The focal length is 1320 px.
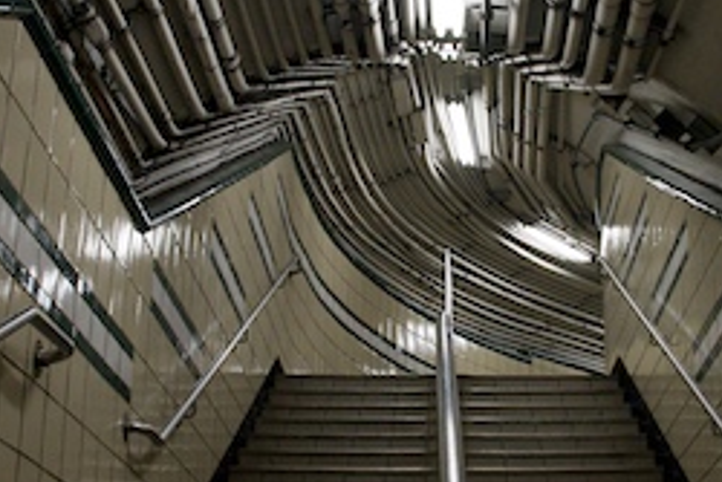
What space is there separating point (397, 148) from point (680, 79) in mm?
4645

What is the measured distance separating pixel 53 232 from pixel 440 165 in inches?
262

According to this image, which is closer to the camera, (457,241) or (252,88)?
(252,88)

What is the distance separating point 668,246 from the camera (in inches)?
280

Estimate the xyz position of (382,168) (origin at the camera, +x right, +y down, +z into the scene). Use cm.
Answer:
(18, -58, 1056)

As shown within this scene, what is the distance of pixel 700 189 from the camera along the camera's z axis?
6343 mm

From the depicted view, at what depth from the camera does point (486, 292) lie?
1259cm

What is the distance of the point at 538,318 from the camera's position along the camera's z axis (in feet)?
42.4

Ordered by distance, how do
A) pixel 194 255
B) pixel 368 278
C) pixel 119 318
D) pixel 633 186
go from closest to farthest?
pixel 119 318, pixel 194 255, pixel 633 186, pixel 368 278

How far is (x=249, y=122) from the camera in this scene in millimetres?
7288

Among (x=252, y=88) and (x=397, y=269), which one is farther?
(x=397, y=269)

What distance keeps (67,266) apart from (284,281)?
14.9 feet

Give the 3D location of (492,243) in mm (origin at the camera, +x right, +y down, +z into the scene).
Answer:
(1197, 26, 11904)

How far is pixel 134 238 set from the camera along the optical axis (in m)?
5.22

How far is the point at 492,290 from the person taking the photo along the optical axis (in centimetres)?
1249

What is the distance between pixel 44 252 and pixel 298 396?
424cm

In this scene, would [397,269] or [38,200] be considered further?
[397,269]

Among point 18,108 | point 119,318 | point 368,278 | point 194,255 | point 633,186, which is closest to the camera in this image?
point 18,108

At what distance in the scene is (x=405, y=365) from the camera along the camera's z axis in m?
12.6

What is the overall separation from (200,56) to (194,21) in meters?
0.34

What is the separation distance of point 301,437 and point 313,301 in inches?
113

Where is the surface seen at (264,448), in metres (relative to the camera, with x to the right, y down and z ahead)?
(-0.52, 1.13, 7.25)

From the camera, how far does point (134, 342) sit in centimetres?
517
